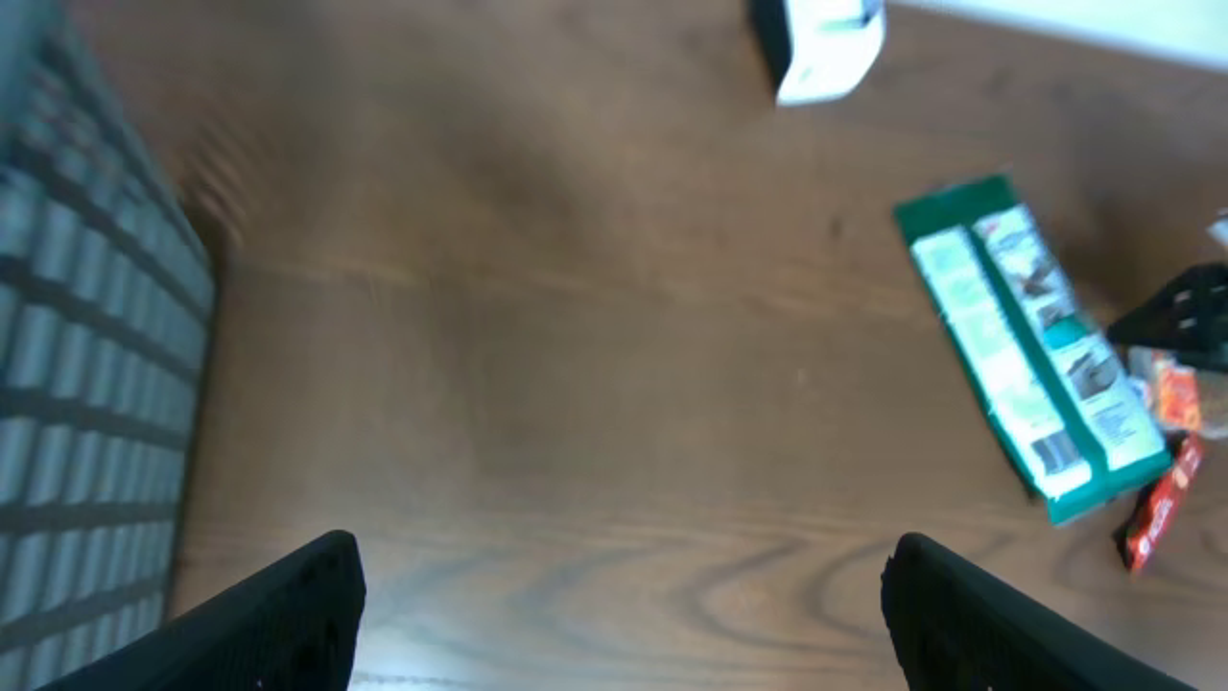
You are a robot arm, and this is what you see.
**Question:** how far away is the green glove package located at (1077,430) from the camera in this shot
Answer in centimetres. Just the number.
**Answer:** 51.8

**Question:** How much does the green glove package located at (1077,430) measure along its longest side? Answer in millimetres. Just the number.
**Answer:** 296

